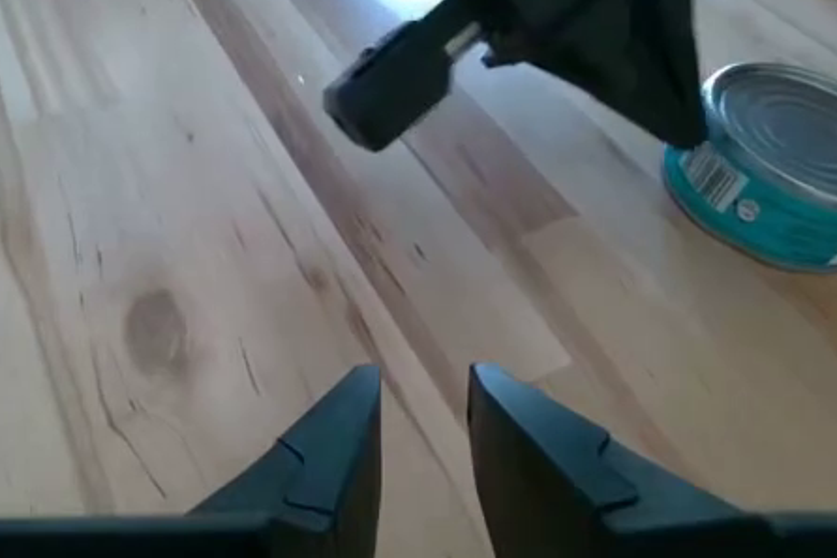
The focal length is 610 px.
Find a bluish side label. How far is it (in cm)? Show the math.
Location: (779, 226)
Edge pixels: (749, 250), (776, 188)
Apparent size = sqrt((776 - 749)**2 + (250 - 188)**2) = 68 px
Real size ~ 2.4 cm
Depth = focal length * real size / apparent size = 610 * 2.4 / 68 = 21.5 cm
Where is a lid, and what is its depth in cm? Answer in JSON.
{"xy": [811, 134], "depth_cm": 21.8}
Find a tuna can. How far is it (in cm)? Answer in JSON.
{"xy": [807, 171], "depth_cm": 20.5}
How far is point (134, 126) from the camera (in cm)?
22.6
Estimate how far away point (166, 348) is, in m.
0.171
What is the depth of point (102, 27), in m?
0.262
